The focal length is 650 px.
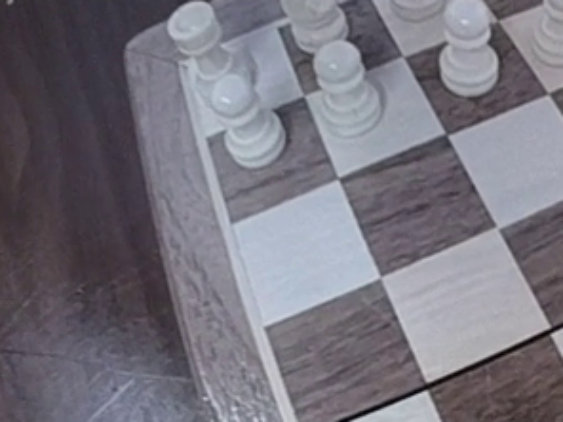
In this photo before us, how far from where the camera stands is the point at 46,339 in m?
0.201

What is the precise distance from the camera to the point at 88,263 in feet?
0.683

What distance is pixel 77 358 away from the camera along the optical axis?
0.194 meters

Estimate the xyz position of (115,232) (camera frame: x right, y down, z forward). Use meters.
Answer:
(-0.055, 0.007, 0.211)

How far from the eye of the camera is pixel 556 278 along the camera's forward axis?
0.456 ft

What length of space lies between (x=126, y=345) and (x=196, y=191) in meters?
0.054

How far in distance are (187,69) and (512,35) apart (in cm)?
10.0

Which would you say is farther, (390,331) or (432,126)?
(432,126)

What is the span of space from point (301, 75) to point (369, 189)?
0.143 ft

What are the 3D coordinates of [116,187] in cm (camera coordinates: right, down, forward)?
(-5.7, -0.8, 21.9)

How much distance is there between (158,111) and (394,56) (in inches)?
2.87

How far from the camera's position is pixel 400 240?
0.506 feet

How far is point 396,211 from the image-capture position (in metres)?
0.158

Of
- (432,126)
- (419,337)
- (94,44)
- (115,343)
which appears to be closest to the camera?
(419,337)

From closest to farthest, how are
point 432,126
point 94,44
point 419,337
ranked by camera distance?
point 419,337
point 432,126
point 94,44

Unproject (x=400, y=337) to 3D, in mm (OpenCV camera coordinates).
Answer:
(27, 29, 144)

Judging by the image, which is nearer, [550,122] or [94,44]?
[550,122]

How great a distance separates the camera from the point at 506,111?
0.162m

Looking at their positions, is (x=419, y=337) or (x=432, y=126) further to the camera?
(x=432, y=126)

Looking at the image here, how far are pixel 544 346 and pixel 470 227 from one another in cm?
3.4

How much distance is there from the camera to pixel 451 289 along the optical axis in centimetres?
14.5

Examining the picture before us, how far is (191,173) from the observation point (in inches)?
7.12
